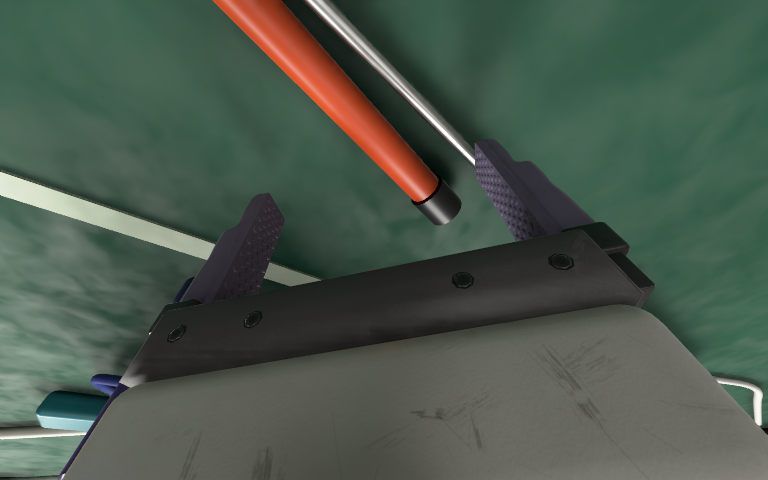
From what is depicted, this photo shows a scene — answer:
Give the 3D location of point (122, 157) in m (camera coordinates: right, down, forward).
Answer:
(-0.154, -0.048, 0.160)

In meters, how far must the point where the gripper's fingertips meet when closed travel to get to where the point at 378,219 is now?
0.052

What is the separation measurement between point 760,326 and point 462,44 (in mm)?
513

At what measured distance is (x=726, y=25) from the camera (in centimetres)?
13.3

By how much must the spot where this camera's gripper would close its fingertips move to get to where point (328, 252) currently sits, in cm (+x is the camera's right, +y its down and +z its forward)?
(-3.8, 4.1, 6.9)

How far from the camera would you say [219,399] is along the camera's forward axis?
0.170 ft

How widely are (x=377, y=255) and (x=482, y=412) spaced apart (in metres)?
0.184

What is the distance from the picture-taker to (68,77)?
0.133 metres

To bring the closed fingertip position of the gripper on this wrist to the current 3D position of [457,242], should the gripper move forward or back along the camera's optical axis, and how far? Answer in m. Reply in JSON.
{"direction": "forward", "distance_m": 0.069}

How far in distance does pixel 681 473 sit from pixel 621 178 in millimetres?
213

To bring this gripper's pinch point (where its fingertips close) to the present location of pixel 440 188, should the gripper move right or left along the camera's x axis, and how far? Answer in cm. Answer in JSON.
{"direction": "right", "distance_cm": 4.0}

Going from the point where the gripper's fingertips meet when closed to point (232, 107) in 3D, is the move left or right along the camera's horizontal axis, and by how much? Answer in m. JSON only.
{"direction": "left", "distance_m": 0.075}

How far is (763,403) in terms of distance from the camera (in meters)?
0.547

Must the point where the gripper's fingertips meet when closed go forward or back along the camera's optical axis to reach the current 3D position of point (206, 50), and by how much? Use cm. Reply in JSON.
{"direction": "back", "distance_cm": 2.0}

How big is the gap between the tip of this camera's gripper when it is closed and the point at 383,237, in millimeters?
68

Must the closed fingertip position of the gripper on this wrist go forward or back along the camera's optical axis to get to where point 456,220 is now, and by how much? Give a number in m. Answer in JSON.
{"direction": "forward", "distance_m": 0.054}

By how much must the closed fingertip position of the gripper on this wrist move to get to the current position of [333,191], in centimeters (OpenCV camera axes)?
(-2.7, -0.2, 3.3)

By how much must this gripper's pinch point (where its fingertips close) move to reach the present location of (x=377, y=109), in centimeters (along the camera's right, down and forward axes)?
(0.3, -4.1, 0.1)

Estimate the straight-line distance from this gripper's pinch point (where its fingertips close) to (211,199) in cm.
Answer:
11.3

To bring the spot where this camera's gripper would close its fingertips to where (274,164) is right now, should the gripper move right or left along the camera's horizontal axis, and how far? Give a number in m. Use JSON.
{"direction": "left", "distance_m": 0.061}
